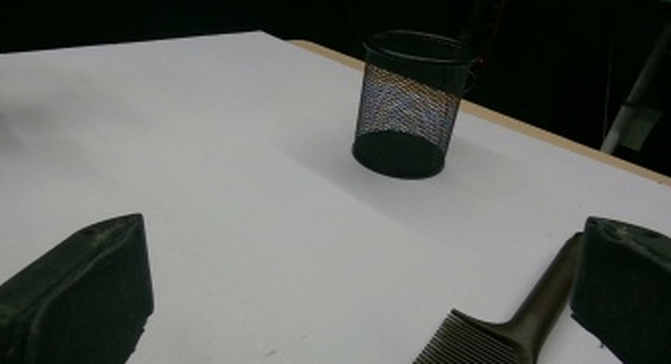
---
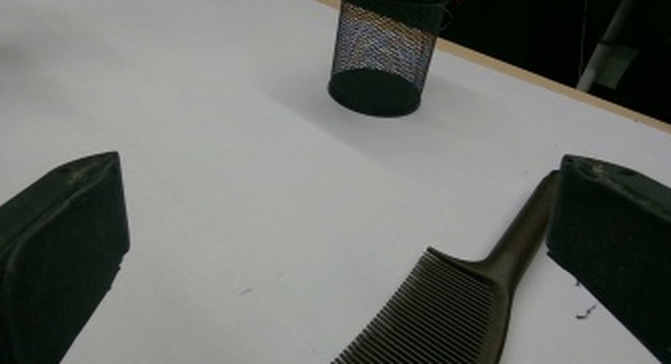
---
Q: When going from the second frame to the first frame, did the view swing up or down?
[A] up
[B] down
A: A
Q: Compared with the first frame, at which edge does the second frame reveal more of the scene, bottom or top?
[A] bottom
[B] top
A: A
